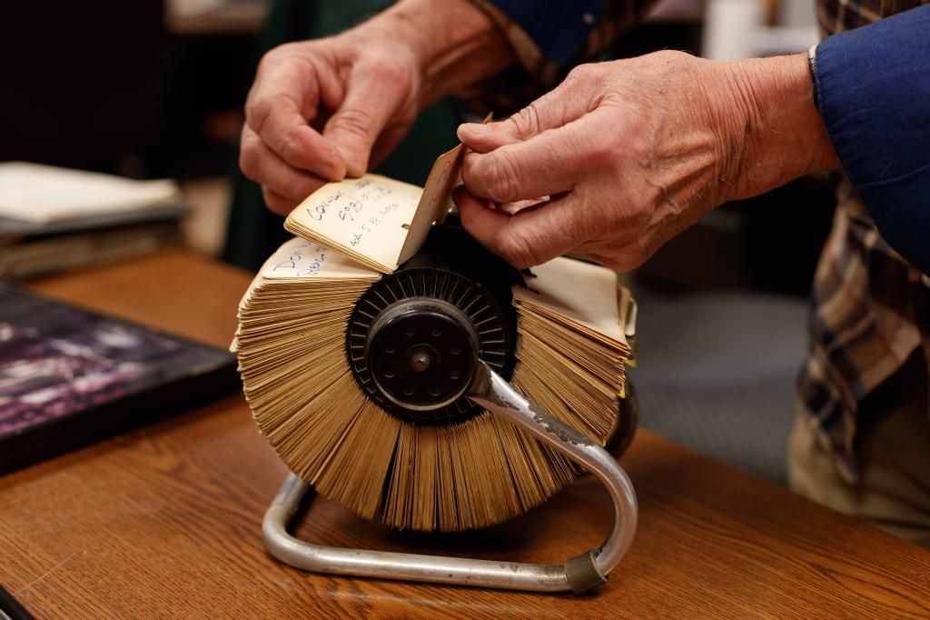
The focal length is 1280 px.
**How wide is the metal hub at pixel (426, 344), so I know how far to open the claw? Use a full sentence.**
The metal hub at pixel (426, 344) has a width of 7.7 cm.

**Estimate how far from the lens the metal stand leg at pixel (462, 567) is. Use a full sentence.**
The distance between the lens and the metal stand leg at pixel (462, 567) is 60.8 cm.

